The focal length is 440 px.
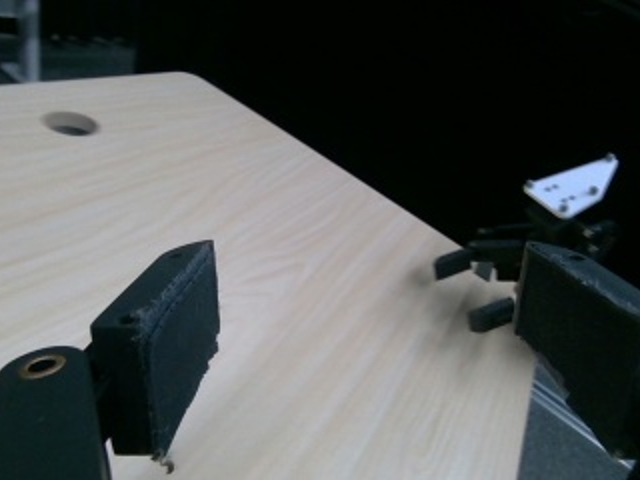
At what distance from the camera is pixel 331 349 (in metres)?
0.345

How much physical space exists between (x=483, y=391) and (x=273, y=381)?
7.41 inches

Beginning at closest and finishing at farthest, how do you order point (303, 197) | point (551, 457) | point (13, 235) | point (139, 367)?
point (139, 367)
point (13, 235)
point (303, 197)
point (551, 457)

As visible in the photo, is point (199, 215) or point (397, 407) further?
point (199, 215)

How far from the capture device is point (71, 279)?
30.8 centimetres

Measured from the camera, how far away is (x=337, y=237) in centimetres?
46.8

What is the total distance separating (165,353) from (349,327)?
31.0cm

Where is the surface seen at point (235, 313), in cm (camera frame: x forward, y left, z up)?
(33.9, 6.6, -5.7)

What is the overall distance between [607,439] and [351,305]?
32.2 centimetres

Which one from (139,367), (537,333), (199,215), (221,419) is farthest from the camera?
(199,215)

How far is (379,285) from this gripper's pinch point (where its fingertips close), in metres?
0.322

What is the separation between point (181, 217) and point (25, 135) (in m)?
0.167

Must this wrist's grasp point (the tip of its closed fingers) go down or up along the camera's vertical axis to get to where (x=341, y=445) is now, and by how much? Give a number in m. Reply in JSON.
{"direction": "down", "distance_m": 0.128}

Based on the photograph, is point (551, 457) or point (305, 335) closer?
point (305, 335)

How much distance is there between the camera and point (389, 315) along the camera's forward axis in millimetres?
403

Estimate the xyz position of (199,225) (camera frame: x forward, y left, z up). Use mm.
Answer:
(402, 111, 14)

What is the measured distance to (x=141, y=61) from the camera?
1.461 metres

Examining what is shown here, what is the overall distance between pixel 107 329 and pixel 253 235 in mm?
356

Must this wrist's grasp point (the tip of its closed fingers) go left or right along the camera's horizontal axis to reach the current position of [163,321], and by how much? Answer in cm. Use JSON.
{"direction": "left", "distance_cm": 3.8}

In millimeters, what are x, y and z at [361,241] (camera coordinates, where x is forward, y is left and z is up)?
(478, -45, -1)

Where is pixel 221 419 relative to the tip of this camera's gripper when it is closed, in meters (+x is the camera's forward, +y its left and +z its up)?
(0.157, 0.074, -0.104)

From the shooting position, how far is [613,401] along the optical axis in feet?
0.234

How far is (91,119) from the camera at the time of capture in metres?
0.470

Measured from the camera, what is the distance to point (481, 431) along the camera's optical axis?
0.337 metres

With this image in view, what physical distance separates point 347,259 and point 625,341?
37.4 centimetres

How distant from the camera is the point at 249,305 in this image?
350 millimetres

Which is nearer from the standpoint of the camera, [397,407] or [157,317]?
[157,317]
